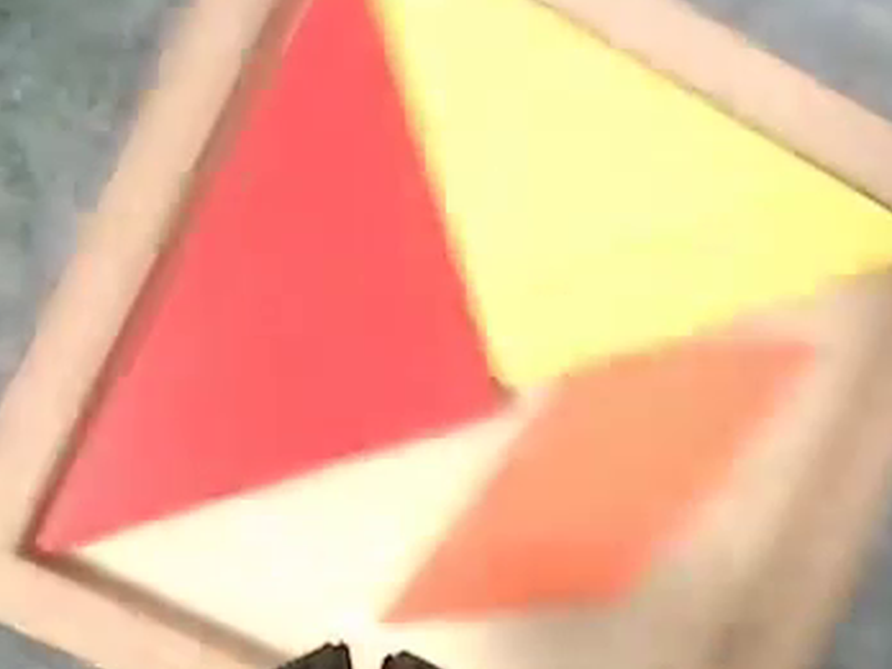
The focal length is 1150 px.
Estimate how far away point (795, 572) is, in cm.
17.5
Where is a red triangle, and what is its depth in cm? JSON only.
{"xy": [311, 339], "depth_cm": 16.3}
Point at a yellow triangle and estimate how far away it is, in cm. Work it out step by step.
Position in the image: (624, 216)
Opposite edges: (489, 348), (650, 71)
Size in the image = √((650 − 489)² + (348 − 71)²) = 320 px
Real size ≈ 4.5 cm
Depth = focal length × real size / size in the image = 1150 × 4.5 / 320 = 16.2 cm
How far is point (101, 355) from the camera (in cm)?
16.1
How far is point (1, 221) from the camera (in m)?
0.17
